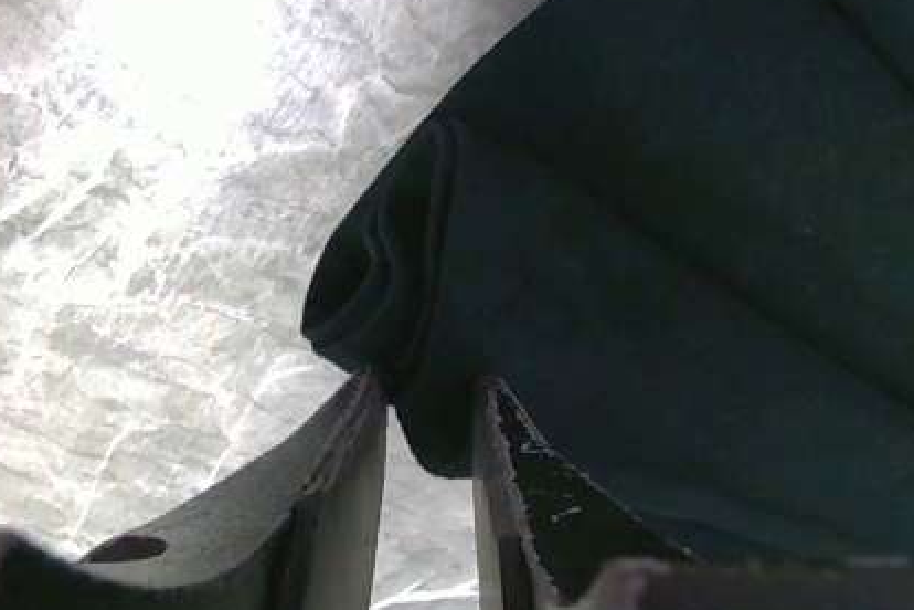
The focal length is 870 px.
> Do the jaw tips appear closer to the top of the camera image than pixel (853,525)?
Yes.
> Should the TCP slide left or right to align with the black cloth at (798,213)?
I'd say right.
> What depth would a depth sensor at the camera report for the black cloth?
Depth: 0.168 m.
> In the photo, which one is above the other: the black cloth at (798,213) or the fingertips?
In the photo, the black cloth at (798,213) is above the fingertips.
